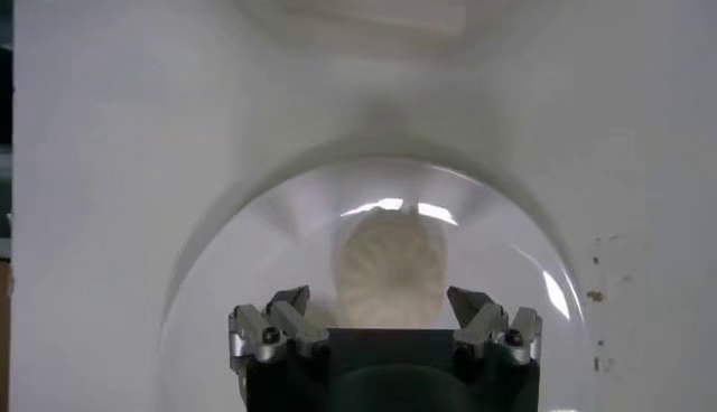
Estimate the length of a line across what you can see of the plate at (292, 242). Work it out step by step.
Real size ≈ 28.9 cm
Opposite edges: (182, 284), (575, 284)
Apparent size = 575 - 182 = 393 px
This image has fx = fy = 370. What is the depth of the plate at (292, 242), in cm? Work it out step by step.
Distance = focal length · real size / apparent size = 370 · 28.9 / 393 = 27.2 cm
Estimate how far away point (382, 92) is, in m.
0.280
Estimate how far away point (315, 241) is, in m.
0.263
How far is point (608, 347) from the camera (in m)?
0.300
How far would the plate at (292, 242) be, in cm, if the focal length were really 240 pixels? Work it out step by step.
Distance = focal length · real size / apparent size = 240 · 28.9 / 393 = 17.6 cm
